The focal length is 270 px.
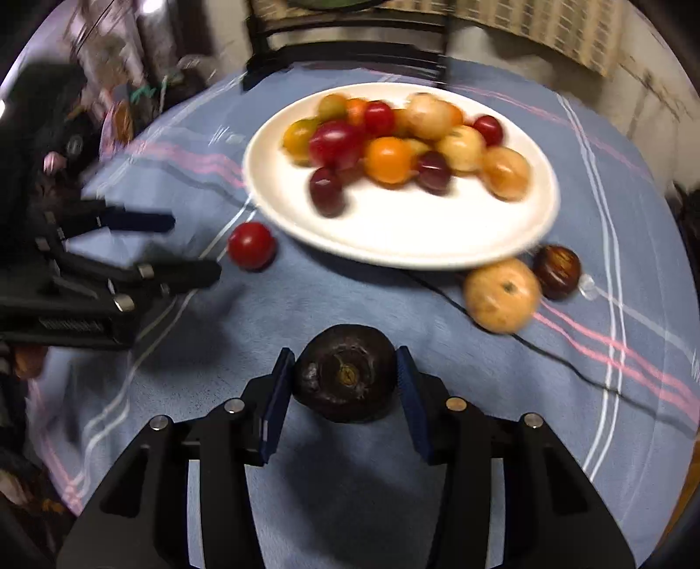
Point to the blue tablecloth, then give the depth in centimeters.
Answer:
(350, 298), 15.9 centimeters

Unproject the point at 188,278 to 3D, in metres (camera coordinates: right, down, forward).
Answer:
(-0.078, -0.004, 0.116)

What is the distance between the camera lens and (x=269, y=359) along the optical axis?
145 millimetres

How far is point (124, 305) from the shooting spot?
0.070m

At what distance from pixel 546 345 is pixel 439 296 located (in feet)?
0.255

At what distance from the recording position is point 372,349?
11.1 cm

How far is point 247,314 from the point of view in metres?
0.160

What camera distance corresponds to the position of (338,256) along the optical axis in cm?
17.3

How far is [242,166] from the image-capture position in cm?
23.2

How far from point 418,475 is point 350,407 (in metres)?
0.055

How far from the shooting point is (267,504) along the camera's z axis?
10.2 cm

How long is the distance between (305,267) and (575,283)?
18.3 cm

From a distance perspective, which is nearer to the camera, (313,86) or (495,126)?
(495,126)

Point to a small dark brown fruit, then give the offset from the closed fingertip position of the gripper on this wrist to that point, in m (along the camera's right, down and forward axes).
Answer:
(558,272), offset (0.137, -0.045, 0.006)

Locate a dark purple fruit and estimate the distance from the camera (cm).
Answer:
[346,379], 10.7 cm

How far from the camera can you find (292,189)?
19.4 cm

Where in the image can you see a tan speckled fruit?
(501, 296)

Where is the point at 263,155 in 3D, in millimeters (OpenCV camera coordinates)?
(-69, -108, 197)

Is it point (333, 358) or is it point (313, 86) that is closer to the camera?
point (333, 358)

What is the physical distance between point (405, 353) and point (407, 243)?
7.8 centimetres

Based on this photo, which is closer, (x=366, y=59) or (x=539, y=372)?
(x=539, y=372)
